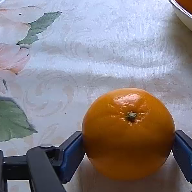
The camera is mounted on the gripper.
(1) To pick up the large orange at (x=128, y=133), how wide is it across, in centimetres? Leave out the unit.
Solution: 5.2
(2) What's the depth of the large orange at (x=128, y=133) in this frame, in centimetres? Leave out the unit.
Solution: 12.1
